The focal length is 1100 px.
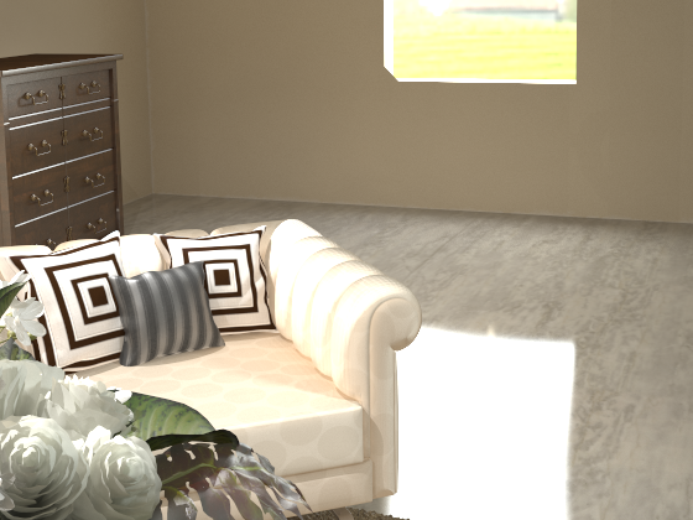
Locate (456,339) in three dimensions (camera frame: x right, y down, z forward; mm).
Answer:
(332, 239, 3406)

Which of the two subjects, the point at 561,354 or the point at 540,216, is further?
the point at 540,216

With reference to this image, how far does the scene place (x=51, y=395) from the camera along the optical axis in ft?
3.63

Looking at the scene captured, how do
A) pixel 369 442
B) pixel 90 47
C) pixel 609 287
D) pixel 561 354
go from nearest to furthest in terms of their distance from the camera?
1. pixel 369 442
2. pixel 561 354
3. pixel 609 287
4. pixel 90 47

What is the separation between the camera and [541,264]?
4248 mm

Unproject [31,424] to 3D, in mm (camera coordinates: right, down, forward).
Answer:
(-289, 150, 1019)

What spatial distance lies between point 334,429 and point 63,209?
246 centimetres

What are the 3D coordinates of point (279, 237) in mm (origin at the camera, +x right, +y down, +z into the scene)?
(-149, -51, 2425)

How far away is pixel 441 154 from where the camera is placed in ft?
17.0

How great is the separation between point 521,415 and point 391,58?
2782 millimetres

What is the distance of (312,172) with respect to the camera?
5.40 m

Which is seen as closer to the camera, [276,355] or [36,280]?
[36,280]

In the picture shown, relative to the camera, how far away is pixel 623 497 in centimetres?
241

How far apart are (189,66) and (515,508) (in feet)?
11.9

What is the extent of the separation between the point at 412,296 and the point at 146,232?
303 cm

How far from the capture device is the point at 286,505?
1.17 metres

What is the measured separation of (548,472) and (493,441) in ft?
0.64

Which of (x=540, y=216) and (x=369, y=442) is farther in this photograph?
(x=540, y=216)

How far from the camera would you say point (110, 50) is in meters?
5.19

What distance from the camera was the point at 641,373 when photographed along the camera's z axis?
3119 mm

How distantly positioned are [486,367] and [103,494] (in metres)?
2.23

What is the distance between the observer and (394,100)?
17.0ft

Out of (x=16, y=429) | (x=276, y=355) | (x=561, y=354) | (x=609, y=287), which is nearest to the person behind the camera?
(x=16, y=429)
